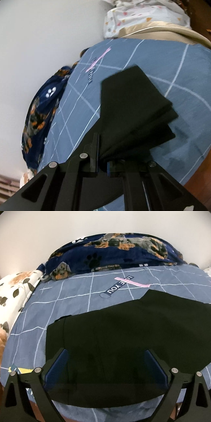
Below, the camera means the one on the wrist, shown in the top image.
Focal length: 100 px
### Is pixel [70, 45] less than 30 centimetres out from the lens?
No

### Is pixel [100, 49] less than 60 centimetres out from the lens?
Yes

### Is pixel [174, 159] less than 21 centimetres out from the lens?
Yes

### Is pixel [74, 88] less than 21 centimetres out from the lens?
No

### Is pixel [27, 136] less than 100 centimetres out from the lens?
Yes

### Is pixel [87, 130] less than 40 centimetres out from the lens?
Yes

